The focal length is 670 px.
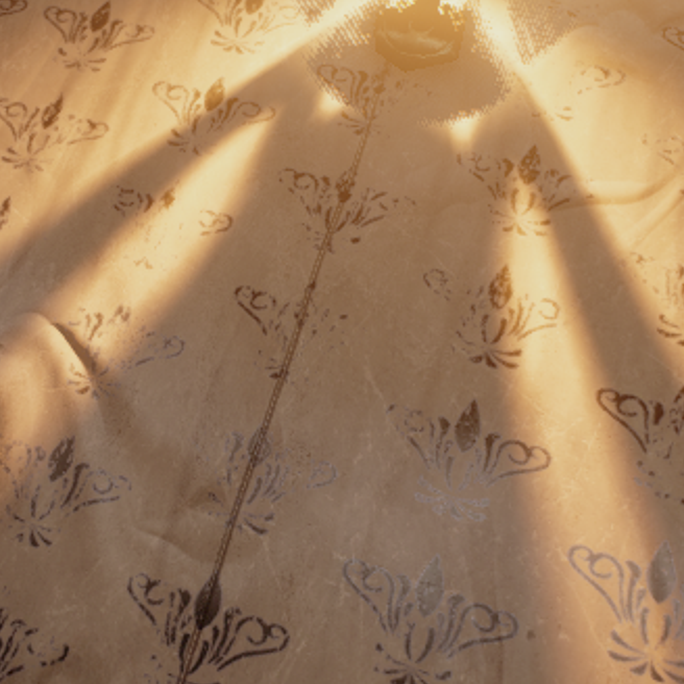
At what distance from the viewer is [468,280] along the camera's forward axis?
1591 millimetres

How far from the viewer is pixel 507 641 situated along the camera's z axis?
4.38 ft

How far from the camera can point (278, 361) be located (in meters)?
1.48

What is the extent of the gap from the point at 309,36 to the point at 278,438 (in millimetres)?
1094

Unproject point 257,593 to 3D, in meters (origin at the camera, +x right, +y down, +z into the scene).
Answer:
(-0.18, 0.50, 1.31)

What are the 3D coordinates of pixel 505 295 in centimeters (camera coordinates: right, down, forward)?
(35, -10, 159)

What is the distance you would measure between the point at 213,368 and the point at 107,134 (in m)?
0.70

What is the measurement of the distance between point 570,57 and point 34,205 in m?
1.41

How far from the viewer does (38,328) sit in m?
1.45

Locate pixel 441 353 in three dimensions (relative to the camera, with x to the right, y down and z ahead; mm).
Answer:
(201, 26, 1523)

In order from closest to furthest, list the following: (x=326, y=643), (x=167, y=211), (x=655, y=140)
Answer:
(x=326, y=643) → (x=167, y=211) → (x=655, y=140)

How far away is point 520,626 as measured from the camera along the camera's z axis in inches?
53.0

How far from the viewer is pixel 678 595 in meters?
1.40

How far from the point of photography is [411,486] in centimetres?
142

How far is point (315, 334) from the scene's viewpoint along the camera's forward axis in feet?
4.96

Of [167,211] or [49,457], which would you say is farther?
[167,211]

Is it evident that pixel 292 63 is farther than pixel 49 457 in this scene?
Yes

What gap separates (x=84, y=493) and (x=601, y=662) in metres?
1.05

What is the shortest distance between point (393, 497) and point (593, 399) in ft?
1.55

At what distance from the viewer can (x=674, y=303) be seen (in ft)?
5.29

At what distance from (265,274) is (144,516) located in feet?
2.00

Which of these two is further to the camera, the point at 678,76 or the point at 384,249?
the point at 678,76

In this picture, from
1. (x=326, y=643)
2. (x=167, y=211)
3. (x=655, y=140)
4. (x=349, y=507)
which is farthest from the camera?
(x=655, y=140)
